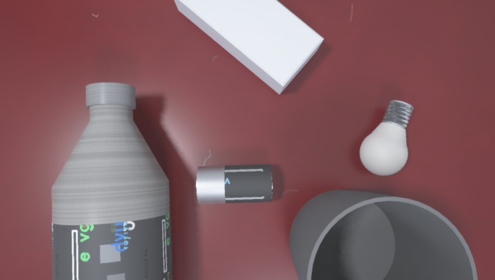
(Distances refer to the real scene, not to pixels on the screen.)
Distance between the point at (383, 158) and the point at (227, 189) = 103 mm
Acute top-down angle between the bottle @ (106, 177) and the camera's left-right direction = 87°
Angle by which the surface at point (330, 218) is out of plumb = 1°
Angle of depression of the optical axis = 86°
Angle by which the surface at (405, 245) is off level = 88°
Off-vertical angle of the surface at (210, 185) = 89°
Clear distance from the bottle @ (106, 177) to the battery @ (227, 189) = 17 mm
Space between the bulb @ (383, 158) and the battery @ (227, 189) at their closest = 62 mm
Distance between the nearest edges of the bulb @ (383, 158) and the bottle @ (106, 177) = 130 mm
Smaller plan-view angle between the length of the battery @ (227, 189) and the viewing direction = 86°
